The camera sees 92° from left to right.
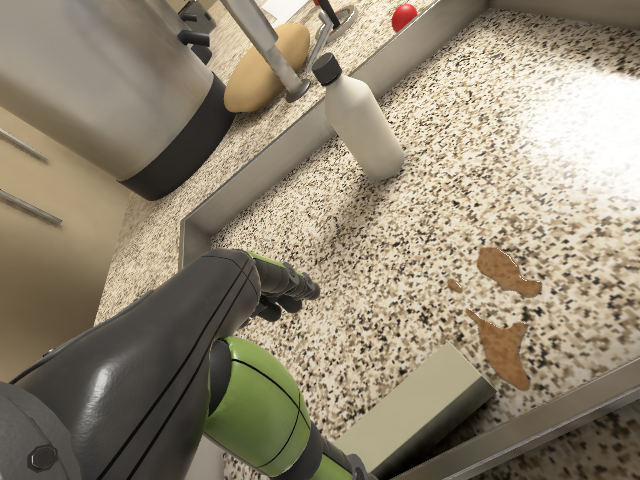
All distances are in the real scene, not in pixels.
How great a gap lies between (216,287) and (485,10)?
1.925 feet

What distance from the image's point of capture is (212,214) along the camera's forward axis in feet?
1.833

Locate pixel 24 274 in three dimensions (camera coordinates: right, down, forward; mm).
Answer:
(-1015, 119, 1054)

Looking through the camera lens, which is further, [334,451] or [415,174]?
[415,174]

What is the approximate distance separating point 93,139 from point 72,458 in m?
0.860

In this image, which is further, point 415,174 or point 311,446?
point 415,174

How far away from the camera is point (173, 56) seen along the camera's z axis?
0.734m

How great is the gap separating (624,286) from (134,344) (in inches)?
11.64

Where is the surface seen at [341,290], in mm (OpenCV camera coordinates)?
(25, 58, 353)

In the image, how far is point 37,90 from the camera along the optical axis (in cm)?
62.1

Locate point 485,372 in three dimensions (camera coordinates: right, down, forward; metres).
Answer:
(0.128, 0.102, 0.236)

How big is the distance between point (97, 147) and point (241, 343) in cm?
84.8

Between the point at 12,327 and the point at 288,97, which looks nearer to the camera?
the point at 288,97

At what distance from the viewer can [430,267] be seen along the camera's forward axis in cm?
30.5

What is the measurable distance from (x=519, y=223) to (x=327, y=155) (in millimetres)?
311

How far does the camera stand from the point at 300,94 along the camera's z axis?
678 mm

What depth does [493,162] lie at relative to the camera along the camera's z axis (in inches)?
12.81

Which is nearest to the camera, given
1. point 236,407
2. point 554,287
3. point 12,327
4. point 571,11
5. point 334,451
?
point 236,407

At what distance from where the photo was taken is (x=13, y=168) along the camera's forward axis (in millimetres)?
1266

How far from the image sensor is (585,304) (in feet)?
0.732

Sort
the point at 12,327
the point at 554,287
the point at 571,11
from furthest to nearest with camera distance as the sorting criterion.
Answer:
the point at 12,327
the point at 571,11
the point at 554,287

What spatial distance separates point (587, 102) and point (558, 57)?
0.086 meters

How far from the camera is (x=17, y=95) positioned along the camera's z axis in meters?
0.628
